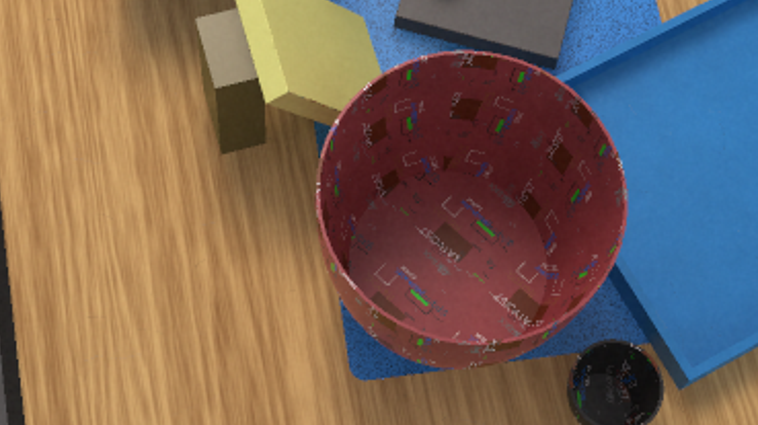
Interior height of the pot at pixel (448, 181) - 14.4 centimeters
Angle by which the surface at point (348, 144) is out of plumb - 5 degrees
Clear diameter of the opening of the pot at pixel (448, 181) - 18.1 centimeters
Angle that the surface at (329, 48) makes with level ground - 56 degrees
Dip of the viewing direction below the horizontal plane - 71 degrees
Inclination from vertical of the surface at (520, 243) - 90 degrees
